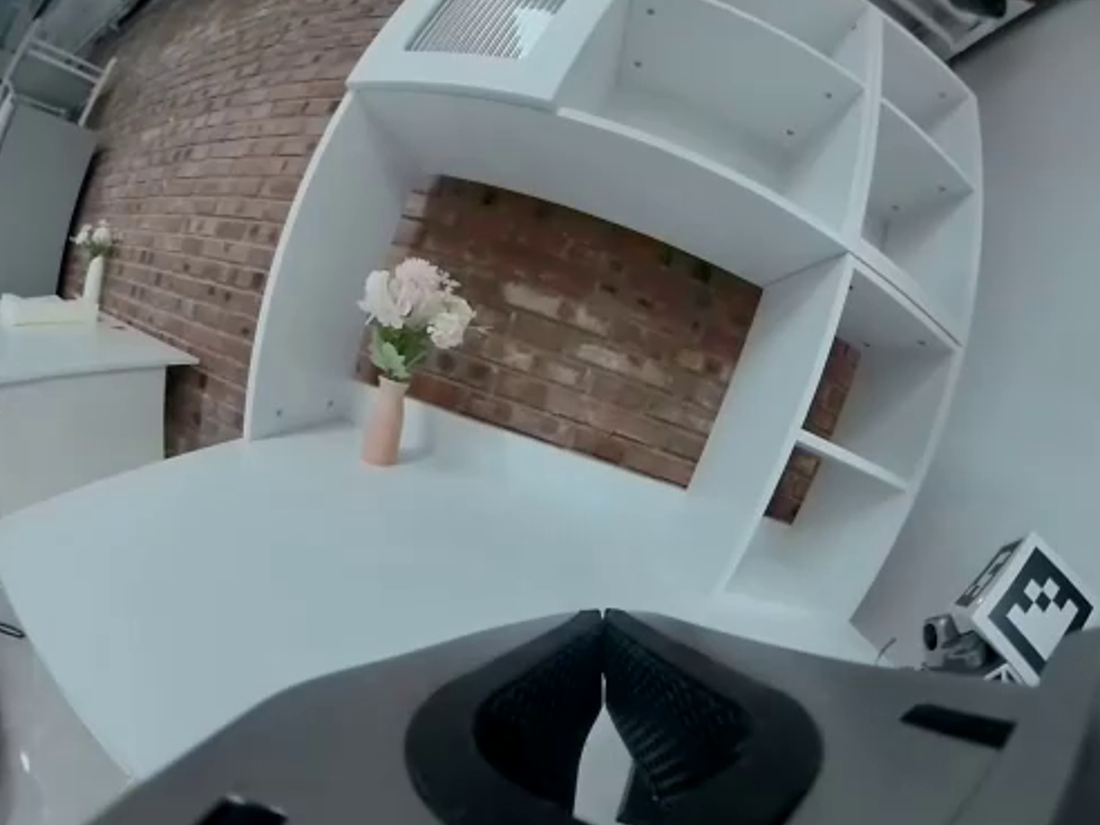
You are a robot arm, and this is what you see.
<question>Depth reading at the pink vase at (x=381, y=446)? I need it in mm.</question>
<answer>452 millimeters.</answer>
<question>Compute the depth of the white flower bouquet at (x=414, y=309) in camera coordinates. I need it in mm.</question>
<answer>358 millimeters.</answer>
